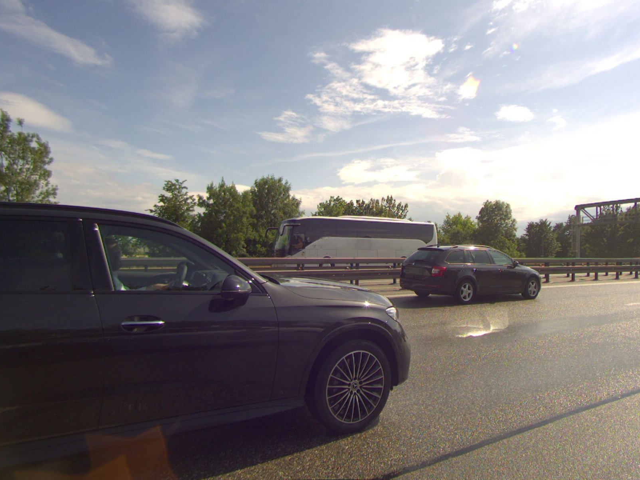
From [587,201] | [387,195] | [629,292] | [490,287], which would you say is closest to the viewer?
[490,287]

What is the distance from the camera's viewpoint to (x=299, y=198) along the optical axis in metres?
43.8

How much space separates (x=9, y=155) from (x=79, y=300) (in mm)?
33257

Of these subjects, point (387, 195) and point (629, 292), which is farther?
point (387, 195)

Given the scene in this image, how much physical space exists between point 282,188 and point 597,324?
1485 inches

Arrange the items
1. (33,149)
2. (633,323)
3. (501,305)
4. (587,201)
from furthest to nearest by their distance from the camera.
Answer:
(587,201), (33,149), (501,305), (633,323)

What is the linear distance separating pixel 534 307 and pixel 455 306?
1886mm

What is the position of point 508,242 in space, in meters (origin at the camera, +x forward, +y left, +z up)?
(53.26, -26.07, -0.30)

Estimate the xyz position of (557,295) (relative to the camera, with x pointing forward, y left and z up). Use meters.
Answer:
(11.02, -6.86, -1.53)

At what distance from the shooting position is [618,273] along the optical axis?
2142cm

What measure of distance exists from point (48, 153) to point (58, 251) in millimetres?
35002

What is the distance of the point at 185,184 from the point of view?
43.7 m

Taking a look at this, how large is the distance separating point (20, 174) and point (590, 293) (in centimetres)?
3947

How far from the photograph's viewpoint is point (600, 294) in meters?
11.6

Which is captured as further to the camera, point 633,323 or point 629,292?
point 629,292

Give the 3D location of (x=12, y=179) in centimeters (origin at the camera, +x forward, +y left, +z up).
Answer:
(2867, 2150, 407)

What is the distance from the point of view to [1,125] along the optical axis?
1145 inches

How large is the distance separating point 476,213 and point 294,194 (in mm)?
28646

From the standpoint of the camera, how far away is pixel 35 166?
3233 cm

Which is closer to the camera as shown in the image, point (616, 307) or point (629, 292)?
point (616, 307)

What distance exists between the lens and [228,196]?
35.3 m

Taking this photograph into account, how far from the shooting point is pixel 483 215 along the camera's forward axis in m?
54.8

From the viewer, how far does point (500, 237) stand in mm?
52123
